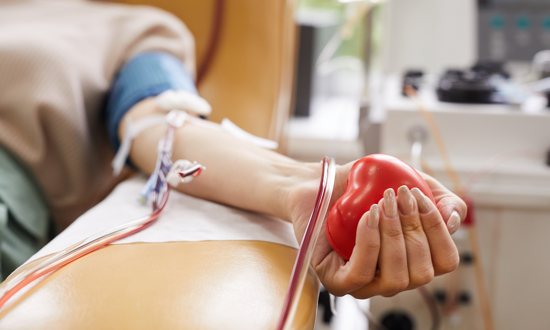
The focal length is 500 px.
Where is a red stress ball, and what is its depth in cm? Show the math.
Pixel: (366, 195)
Endpoints: (327, 237), (401, 160)
Size in the image = √((401 - 327)² + (237 - 160)²) = 107 px
True size ≈ 7.9 cm
Depth = focal length · true size / size in the image = 500 · 7.9 / 107 = 36.9 cm
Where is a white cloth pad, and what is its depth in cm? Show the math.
Pixel: (172, 221)
Endpoints: (27, 260), (291, 225)
Size in the image = √((291 - 27)² + (260 - 225)²) = 266 px
True size ≈ 23.8 cm
Depth = focal length · true size / size in the image = 500 · 23.8 / 266 = 44.7 cm
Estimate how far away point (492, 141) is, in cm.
69.4
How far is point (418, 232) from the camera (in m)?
0.350
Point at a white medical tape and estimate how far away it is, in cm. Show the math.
Pixel: (130, 136)
Endpoints: (112, 174), (151, 114)
Size in the image = √((151 - 112)² + (174 - 114)²) = 72 px
True size ≈ 8.3 cm
Depth = focal length · true size / size in the image = 500 · 8.3 / 72 = 57.6 cm
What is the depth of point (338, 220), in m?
0.370
